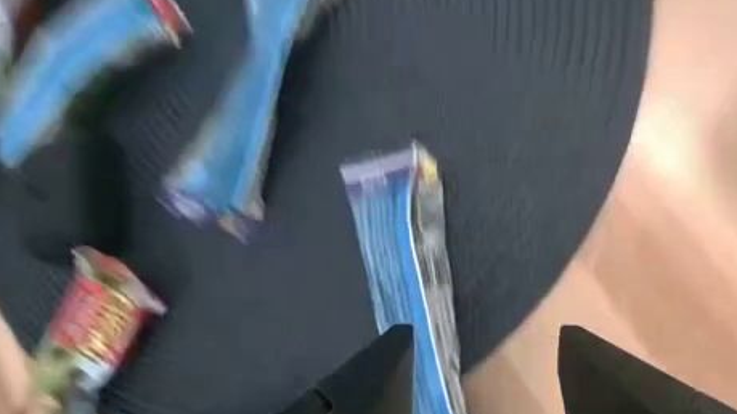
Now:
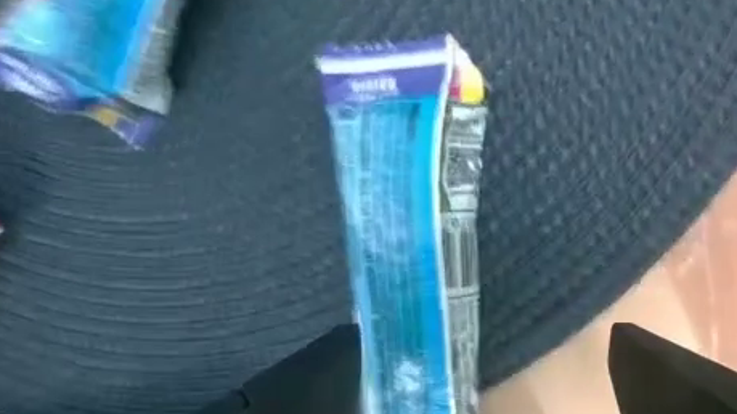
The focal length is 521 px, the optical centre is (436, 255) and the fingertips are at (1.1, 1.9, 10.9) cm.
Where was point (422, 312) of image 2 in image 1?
[413, 312]
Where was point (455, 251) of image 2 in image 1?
[430, 267]
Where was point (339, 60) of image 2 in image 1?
[352, 166]
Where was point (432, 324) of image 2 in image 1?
[420, 319]
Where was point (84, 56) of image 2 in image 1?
[220, 187]
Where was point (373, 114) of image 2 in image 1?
[372, 198]
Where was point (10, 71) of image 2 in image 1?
[181, 204]
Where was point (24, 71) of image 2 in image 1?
[188, 202]
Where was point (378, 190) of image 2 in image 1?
[381, 241]
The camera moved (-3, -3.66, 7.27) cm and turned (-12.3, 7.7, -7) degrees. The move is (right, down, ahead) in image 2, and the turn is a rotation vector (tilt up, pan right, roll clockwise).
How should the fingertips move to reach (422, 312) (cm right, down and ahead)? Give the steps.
Match in image 1: (413, 312)
Lens distortion: small
Without the rotation = (413, 312) rotated by (12.3, -7.7, 7) degrees = (342, 192)
Parallax in y = 192 - 312 = -120 px
Pixels from centre = 192 - 255 = -63 px
Depth = (focal length * move down - pixels from centre * move ahead) / parallax = (521 * (-3.66) - (-63) * 7.27) / (-120) = (-1906.86 - (-458.01)) / (-120) = -1448.85 / (-120) = 12.1 cm
Right of the camera = (x - centre x) * depth / focal length = (422 - 436) * 12.1 / 521 = -0.3 cm
Down from the camera = (y - centre y) * depth / focal length = (312 - 255) * 12.1 / 521 = 1.3 cm
From the fingertips = (right, down, depth) - fingertips = (-0.3, 1.3, 12.1) - (1.1, 1.9, 10.9) = (-1.4, -0.6, 1.2) cm
Between the fingers? maybe
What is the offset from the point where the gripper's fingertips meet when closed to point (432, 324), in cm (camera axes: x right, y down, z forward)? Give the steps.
Match in image 1: (420, 319)
Lens distortion: small
Without the rotation = (420, 319) rotated by (12.3, -7.7, 7) degrees = (348, 200)
Parallax in y = 200 - 324 = -124 px
Pixels from centre = 200 - 255 = -55 px
Depth = (focal length * move down - pixels from centre * move ahead) / parallax = (521 * (-3.66) - (-55) * 7.27) / (-124) = (-1906.86 - (-399.85)) / (-124) = -1507.01 / (-124) = 12.2 cm
Right of the camera = (x - centre x) * depth / focal length = (432 - 436) * 12.2 / 521 = -0.1 cm
Down from the camera = (y - centre y) * depth / focal length = (324 - 255) * 12.2 / 521 = 1.6 cm
From the fingertips = (right, down, depth) - fingertips = (-0.1, 1.6, 12.2) - (1.1, 1.9, 10.9) = (-1.2, -0.3, 1.3) cm
Between the fingers? maybe
